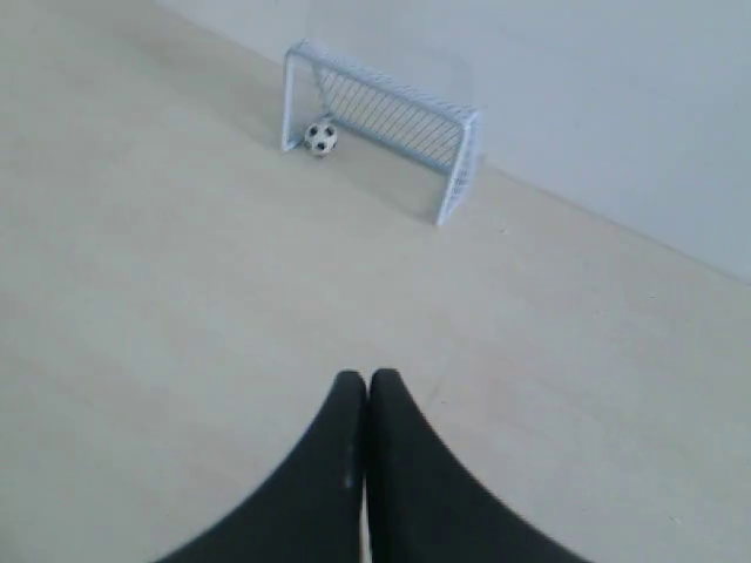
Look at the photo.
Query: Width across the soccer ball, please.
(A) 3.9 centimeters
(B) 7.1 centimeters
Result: (A)
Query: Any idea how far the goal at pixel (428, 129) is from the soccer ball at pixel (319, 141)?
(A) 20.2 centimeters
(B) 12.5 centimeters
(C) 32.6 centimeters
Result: (B)
